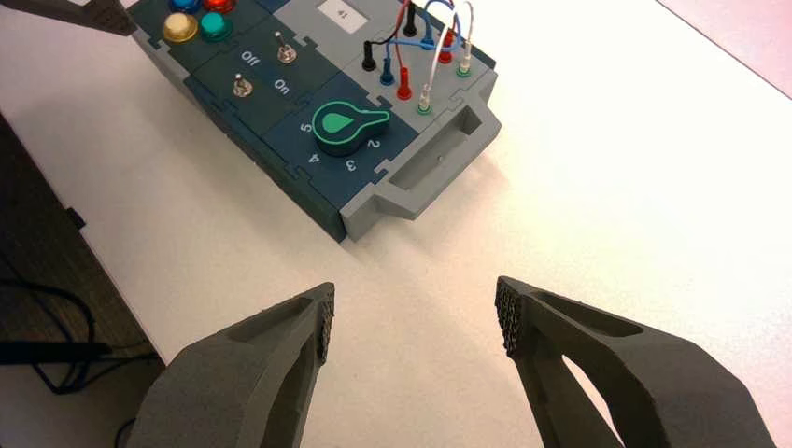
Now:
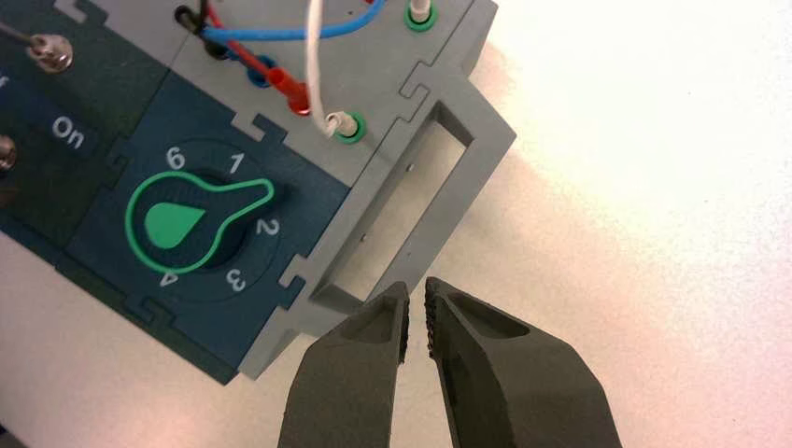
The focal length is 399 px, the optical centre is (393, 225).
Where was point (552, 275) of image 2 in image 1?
[516, 241]
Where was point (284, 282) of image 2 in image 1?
[376, 170]
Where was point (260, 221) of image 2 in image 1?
[370, 140]
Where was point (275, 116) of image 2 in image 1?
[388, 98]
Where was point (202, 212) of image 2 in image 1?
[352, 120]
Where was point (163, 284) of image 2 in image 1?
[310, 161]
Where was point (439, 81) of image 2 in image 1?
[469, 97]
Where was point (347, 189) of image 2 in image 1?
[418, 133]
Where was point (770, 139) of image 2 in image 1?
[641, 186]
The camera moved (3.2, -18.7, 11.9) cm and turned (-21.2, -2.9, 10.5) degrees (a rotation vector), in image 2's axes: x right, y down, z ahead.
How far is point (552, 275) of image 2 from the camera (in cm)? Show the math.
In image 1: (516, 241)
Lens distortion: small
With the camera's turn undone = (516, 241) rotated by (21.2, 2.9, -10.5) degrees = (534, 61)
Shift in y = 61 - 275 = -214 px
Pixels from centre = 61 - 225 = -164 px
Depth = (focal length × move down - pixels from centre × move ahead) / shift = (399 × (-18.7) - (-164) × 11.9) / (-214) = (-7461.3 - (-1951.6)) / (-214) = -5509.7 / (-214) = 25.7 cm
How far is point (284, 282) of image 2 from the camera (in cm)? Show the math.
In image 1: (376, 170)
Lens distortion: small
With the camera's turn undone = (376, 170) rotated by (21.2, 2.9, -10.5) degrees = (370, 7)
Shift in y = 7 - 282 = -275 px
Pixels from centre = 7 - 225 = -218 px
Depth = (focal length × move down - pixels from centre × move ahead) / shift = (399 × (-18.7) - (-218) × 11.9) / (-275) = (-7461.3 - (-2594.2)) / (-275) = -4867.1 / (-275) = 17.7 cm
